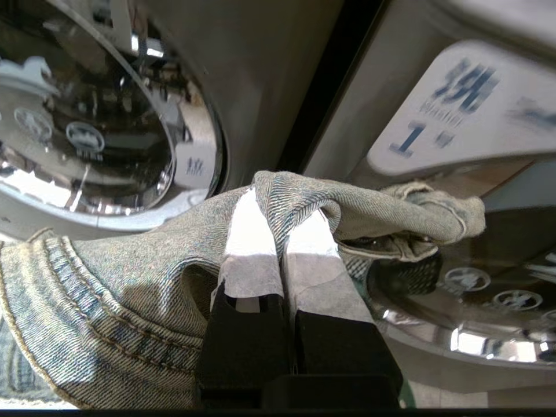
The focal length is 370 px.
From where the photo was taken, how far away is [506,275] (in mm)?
502

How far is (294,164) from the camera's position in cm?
50.2

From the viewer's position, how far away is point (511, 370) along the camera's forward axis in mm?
662

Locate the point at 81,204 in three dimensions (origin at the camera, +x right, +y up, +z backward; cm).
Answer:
(-35.4, 0.8, -65.1)

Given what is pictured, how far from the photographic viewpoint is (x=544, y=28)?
26.1 centimetres

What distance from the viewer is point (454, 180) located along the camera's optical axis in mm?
390

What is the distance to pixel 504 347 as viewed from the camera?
62.5cm

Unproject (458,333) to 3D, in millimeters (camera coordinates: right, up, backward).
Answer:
(297, -206, -647)

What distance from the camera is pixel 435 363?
28.32 inches

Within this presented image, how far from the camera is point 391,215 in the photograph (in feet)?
0.516

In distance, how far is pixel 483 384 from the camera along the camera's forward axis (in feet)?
2.562

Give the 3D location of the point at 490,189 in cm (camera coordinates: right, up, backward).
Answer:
(20.6, 1.8, -38.6)
